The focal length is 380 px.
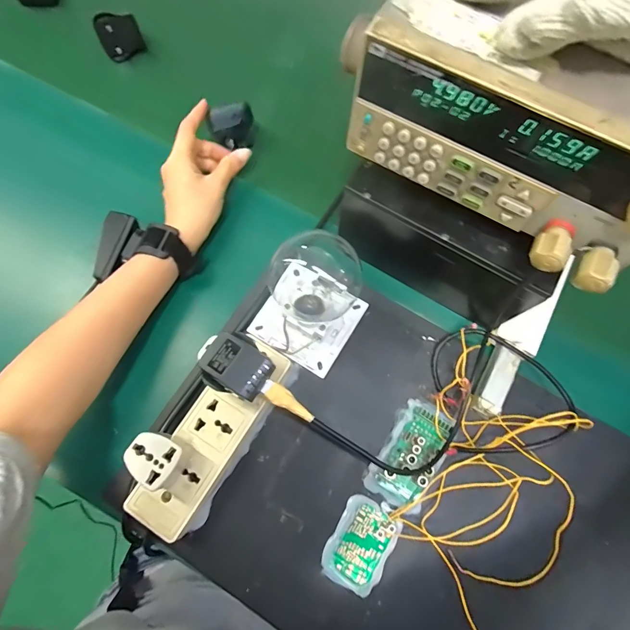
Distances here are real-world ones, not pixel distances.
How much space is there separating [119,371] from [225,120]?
0.278 m

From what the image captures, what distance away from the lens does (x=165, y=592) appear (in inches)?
16.26

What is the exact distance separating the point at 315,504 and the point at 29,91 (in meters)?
0.729

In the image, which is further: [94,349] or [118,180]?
[118,180]

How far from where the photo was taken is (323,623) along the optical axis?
30.7 centimetres

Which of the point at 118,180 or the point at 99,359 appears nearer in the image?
the point at 99,359

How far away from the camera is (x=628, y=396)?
0.411 m

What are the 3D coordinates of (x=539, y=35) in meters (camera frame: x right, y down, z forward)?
(0.109, -0.135, 0.185)

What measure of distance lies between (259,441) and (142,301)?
16.6 cm

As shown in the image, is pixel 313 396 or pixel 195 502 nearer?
pixel 195 502

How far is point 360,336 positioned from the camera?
379 millimetres

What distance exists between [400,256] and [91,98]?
0.636 m

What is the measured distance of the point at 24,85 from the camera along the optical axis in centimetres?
58.1

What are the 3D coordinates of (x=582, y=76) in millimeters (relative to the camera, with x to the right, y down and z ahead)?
(148, -132, 211)

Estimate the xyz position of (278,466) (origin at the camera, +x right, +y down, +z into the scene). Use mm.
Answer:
(-33, 136, 341)

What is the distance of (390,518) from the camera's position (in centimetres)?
32.6

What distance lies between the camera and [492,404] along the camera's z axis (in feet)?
1.119

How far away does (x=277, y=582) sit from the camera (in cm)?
31.3

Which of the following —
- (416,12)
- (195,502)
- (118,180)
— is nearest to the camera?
(416,12)

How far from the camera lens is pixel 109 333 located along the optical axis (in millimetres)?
321

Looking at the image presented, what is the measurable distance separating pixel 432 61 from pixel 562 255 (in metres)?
0.141

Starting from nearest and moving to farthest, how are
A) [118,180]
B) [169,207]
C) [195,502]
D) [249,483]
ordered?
1. [195,502]
2. [249,483]
3. [169,207]
4. [118,180]

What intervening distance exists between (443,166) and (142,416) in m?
0.343
